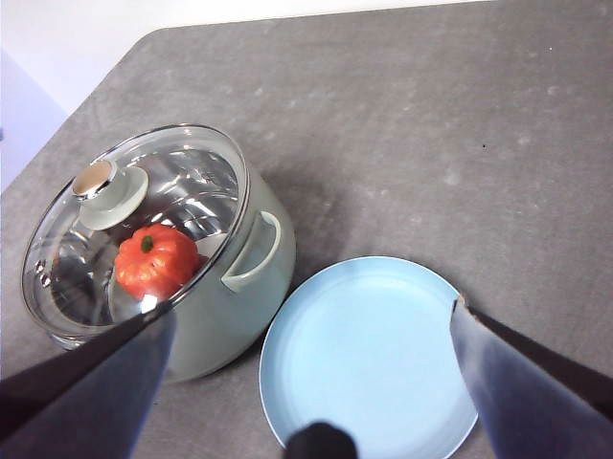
the pumpkin near [155, 261] camera range: 412 mm.
line length the pumpkin near [155, 261] to the spot at pixel [551, 368]: 389 mm.
farther one between the lid near [135, 225] and the spot at pixel [34, 369]: The lid near [135, 225].
estimated 3D distance, the lid near [135, 225] to the spot at pixel [577, 66]: 546 mm.
farther from camera (the spot at pixel [60, 286] vs the spot at pixel [551, 368]): The spot at pixel [60, 286].
which nearer the spot at pixel [386, 363] vs the spot at pixel [577, 66]: The spot at pixel [386, 363].
the spot at pixel [492, 365] depth from viewpoint: 91 mm.
the spot at pixel [599, 228] depth estimate: 400 mm.
